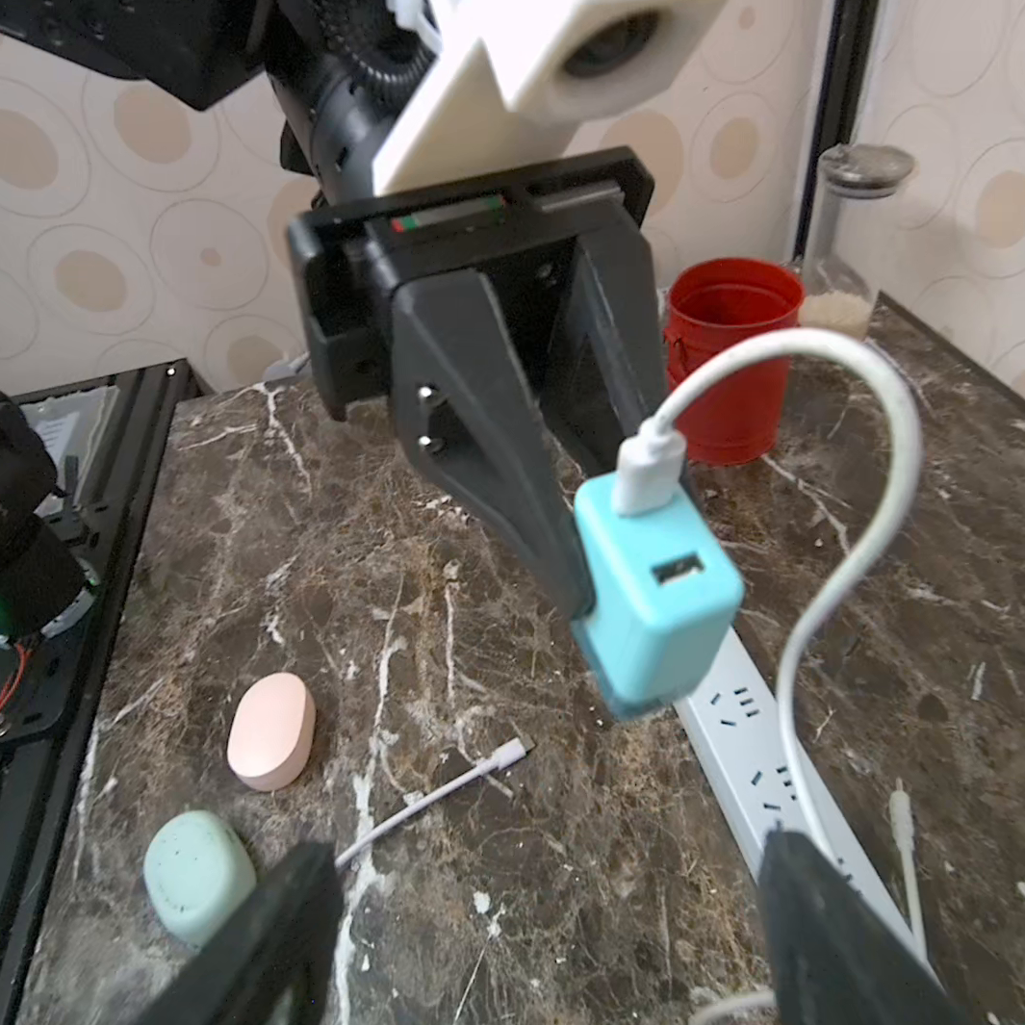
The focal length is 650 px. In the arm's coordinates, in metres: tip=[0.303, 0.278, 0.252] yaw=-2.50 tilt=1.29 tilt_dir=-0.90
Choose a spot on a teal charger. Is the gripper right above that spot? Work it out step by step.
Teal charger: pixel (668, 583)
Going straight down, the gripper lands: below the picture
Gap right in the picture ≈ 0.024 m
Gap up in the picture ≈ 0.054 m
Picture right, in the arm's axes = (cos(yaw), sin(yaw)) = (cos(-2.50), sin(-2.50)) = (-0.801, -0.598)
Picture up, in the arm's axes = (-sin(yaw), cos(yaw)) = (0.598, -0.801)
Move = gap right × picture right + gap up × picture up = 0.024 × (-0.801, -0.598) + 0.054 × (0.598, -0.801) = (0.013, -0.058) m
Goal = tip + move = (0.303, 0.278) + (0.013, -0.058) = (0.316, 0.220) m
Length of the move = √(0.013² + (-0.058)²) = 0.059 m
Lined up (within 0.02 m)? 0.059 ≥ 0.02, so no
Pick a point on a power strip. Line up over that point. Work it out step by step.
Power strip: pixel (732, 711)
Going straight down, the gripper lands: below the picture
Gap right in the picture ≈ 0.079 m
Gap up in the picture ≈ 0.142 m
Picture right, in the arm's axes = (cos(yaw), sin(yaw)) = (cos(-2.50), sin(-2.50)) = (-0.801, -0.598)
Picture up, in the arm's axes = (-sin(yaw), cos(yaw)) = (0.598, -0.801)
Move = gap right × picture right + gap up × picture up = 0.079 × (-0.801, -0.598) + 0.142 × (0.598, -0.801) = (0.022, -0.161) m
Goal = tip + move = (0.303, 0.278) + (0.022, -0.161) = (0.325, 0.117) m
Length of the move = √(0.022² + (-0.161)²) = 0.162 m
Lined up before the move (within 0.02 m)? 0.162 ≥ 0.02, so no
